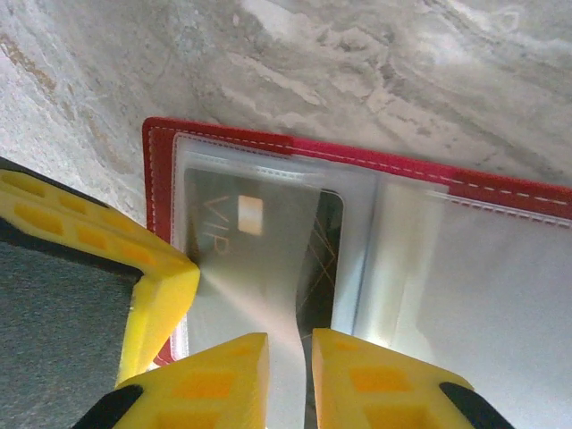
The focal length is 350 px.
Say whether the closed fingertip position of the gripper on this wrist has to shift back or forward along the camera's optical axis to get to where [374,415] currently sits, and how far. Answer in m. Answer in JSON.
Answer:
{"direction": "back", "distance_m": 0.035}

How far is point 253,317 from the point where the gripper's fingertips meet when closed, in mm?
26

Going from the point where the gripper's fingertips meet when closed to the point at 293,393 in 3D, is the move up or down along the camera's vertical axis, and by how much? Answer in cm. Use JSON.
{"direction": "down", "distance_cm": 2.5}

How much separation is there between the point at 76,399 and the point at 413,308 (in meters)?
0.08

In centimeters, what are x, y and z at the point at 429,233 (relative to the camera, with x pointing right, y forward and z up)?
(3.4, 8.4, -0.5)

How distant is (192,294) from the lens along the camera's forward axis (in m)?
0.12

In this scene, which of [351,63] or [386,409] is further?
[351,63]

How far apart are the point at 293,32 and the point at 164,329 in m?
0.09

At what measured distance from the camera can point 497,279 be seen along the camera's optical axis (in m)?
0.08

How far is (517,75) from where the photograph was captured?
0.07m

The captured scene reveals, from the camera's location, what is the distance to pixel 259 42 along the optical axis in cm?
9.6

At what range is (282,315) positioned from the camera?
0.11 meters

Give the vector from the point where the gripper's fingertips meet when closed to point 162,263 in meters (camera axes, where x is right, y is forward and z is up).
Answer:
(-0.036, 0.005, 0.022)

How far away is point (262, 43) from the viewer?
0.10m

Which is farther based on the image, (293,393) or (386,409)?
(293,393)

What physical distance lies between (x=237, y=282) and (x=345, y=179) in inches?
2.02

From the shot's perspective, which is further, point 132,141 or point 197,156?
point 132,141

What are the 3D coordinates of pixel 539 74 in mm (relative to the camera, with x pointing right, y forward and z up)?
(50, 68, 28)

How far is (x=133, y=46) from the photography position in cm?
12.0

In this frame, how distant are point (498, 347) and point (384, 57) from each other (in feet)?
0.24

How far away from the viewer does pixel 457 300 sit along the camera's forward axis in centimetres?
8.4

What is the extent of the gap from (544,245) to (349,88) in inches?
2.21

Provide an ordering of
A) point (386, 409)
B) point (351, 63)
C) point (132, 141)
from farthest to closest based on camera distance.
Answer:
1. point (132, 141)
2. point (351, 63)
3. point (386, 409)

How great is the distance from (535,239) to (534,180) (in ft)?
0.04

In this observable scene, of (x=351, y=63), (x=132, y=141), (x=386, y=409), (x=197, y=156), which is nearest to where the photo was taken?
(x=386, y=409)

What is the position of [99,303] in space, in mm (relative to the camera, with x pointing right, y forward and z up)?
(-41, 76, -19)

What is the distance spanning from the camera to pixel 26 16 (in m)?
0.14
